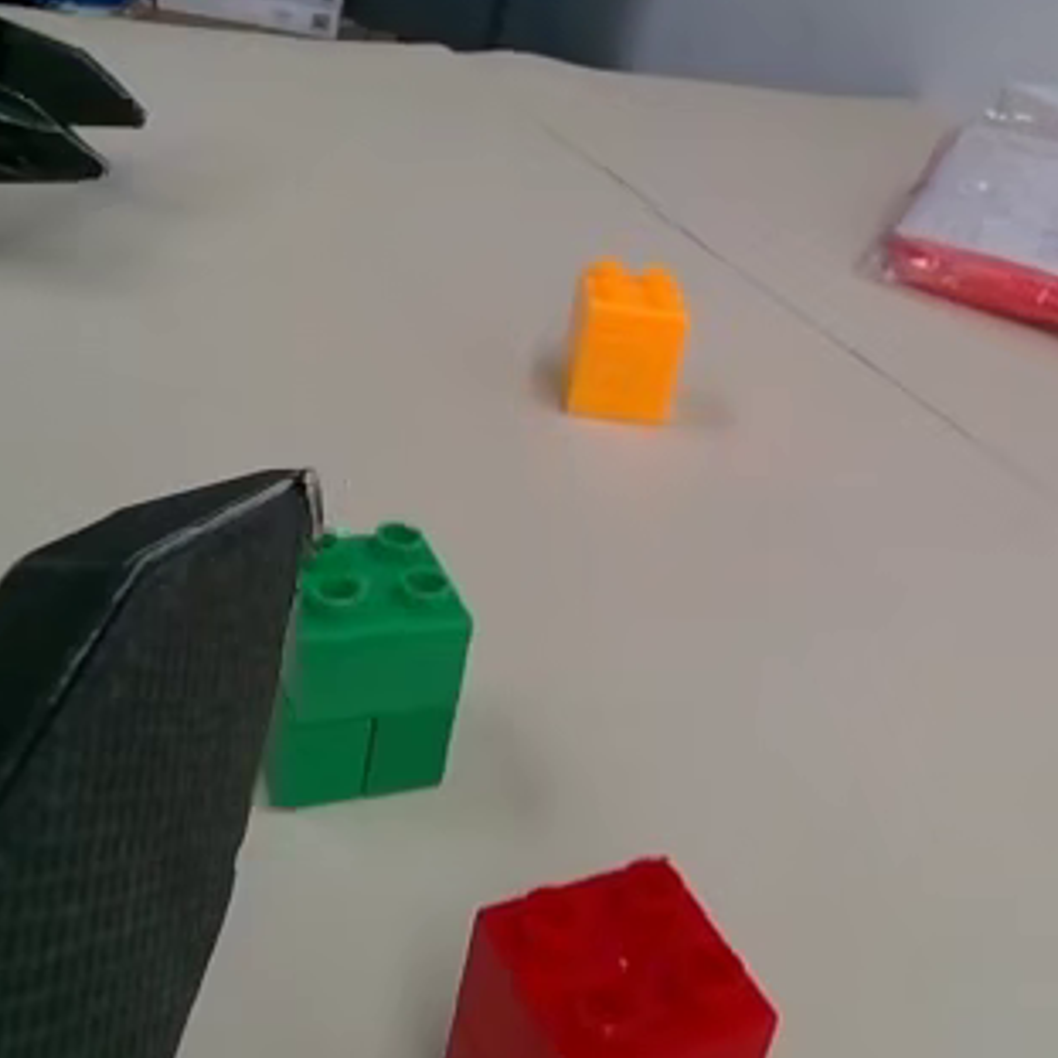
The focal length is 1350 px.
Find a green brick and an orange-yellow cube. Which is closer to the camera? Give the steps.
Green brick: at (386, 627), depth: about 22.7 cm
Orange-yellow cube: at (631, 318), depth: about 39.2 cm
Compare the depths: 22.7 < 39.2
Closer: green brick
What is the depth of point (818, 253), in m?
0.610
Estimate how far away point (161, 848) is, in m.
0.074
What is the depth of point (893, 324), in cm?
54.6
